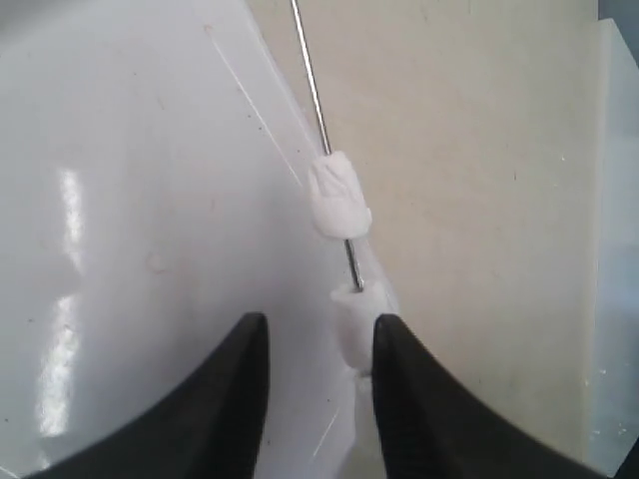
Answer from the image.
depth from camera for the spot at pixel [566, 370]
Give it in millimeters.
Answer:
636
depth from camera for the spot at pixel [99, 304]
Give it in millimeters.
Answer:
168
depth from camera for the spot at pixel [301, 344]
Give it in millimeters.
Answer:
245
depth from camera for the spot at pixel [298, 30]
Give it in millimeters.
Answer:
238
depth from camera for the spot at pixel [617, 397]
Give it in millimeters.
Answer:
906
